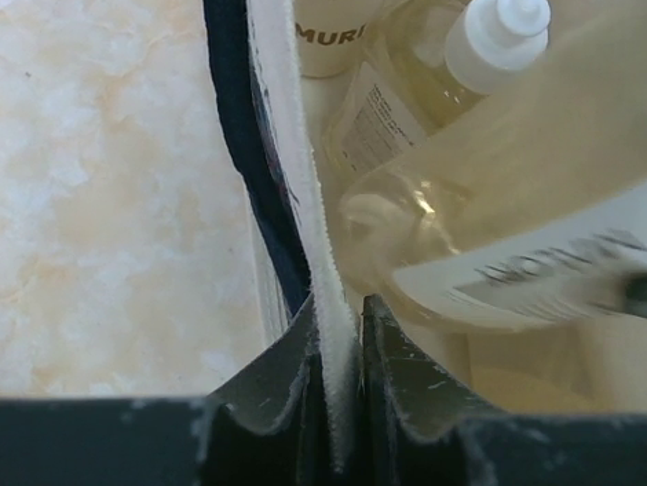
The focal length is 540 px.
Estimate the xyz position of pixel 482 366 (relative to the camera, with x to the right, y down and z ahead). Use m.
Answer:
(0.096, 0.074, 0.319)

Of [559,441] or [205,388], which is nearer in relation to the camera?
[559,441]

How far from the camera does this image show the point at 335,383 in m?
0.10

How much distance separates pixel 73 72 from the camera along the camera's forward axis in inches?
13.02

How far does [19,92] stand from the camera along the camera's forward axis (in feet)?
1.06

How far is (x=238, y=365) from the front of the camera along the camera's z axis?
1.047ft

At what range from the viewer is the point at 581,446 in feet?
0.11

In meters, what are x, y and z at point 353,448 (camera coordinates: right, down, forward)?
(0.005, 0.036, 0.095)

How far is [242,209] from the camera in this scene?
333 millimetres

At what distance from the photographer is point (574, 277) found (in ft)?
0.39

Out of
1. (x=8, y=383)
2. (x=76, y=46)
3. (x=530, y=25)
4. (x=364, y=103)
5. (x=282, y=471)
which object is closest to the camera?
(x=282, y=471)

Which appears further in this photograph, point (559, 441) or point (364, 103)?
point (364, 103)

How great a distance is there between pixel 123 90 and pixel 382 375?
29.7 centimetres

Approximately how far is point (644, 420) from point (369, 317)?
10.1 cm

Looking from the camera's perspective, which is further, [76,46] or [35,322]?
[76,46]

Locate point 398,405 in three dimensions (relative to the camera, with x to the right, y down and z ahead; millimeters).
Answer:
(11, 24, 79)

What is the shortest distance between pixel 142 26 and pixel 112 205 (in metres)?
0.12

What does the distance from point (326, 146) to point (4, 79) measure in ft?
0.64

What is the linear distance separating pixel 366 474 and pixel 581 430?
0.221 ft

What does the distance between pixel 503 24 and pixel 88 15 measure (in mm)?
276

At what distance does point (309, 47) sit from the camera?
12.30 inches

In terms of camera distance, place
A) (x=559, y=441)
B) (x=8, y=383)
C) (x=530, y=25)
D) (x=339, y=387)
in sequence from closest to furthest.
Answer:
(x=559, y=441) < (x=339, y=387) < (x=530, y=25) < (x=8, y=383)

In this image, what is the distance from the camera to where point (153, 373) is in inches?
12.27
